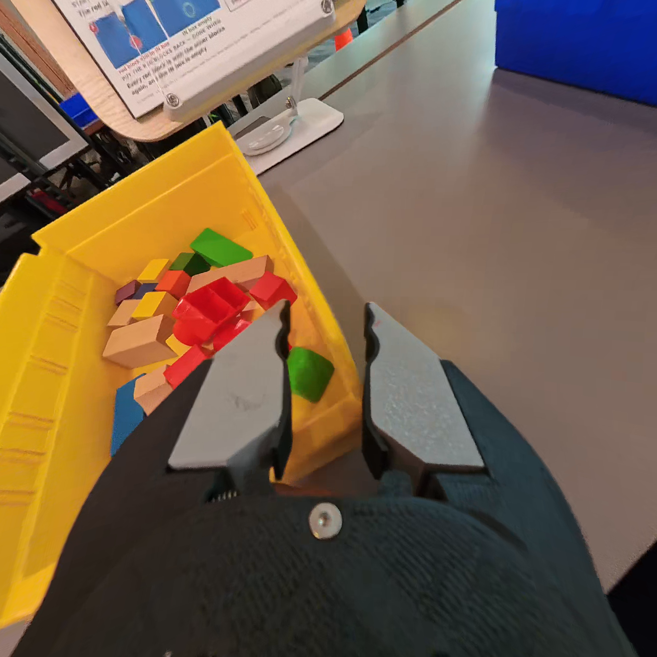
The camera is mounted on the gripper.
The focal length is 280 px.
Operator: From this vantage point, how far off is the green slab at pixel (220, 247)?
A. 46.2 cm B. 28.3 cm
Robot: B. 28.3 cm
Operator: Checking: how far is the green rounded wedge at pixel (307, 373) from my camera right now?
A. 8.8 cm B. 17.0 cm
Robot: B. 17.0 cm
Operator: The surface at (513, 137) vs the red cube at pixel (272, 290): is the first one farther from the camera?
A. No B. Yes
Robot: B. Yes
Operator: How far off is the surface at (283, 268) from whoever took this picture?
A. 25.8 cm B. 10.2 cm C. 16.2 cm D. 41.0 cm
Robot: A. 25.8 cm
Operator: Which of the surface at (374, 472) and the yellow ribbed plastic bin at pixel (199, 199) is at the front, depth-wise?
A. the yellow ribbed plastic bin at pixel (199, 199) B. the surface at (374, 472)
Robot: B. the surface at (374, 472)
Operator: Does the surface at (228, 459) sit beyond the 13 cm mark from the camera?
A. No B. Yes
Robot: A. No
